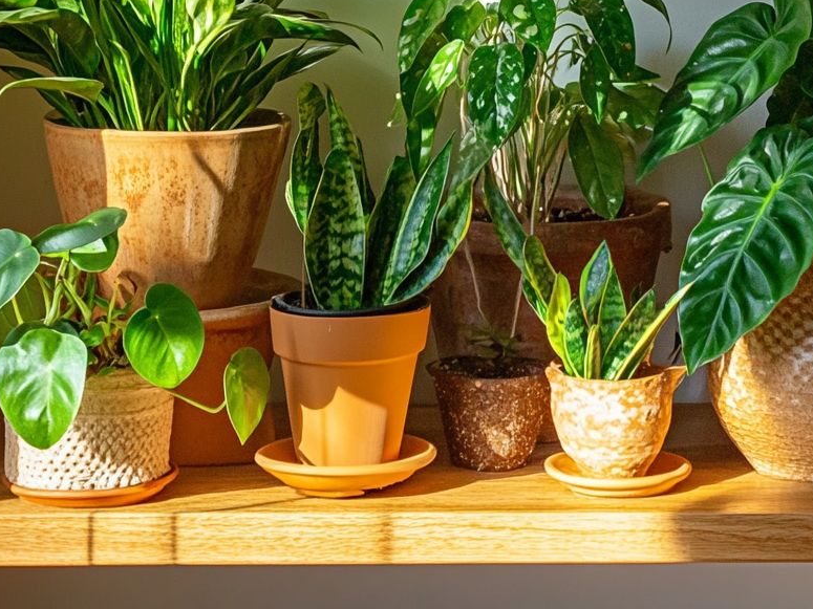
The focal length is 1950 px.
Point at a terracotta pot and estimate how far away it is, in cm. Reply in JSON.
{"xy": [174, 199], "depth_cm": 138.1}
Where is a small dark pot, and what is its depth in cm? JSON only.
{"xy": [491, 409], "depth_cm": 141.2}
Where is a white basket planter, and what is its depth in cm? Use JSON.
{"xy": [101, 440], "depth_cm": 133.1}
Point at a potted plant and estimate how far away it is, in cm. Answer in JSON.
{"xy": [773, 201], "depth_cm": 132.4}
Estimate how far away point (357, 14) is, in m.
1.626
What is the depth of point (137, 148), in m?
1.370
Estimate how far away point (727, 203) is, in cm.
134.2
